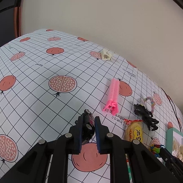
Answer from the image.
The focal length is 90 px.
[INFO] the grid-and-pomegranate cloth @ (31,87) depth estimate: 18.0 centimetres
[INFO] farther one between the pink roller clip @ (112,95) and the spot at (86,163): the pink roller clip @ (112,95)
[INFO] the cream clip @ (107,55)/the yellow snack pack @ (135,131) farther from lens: the cream clip
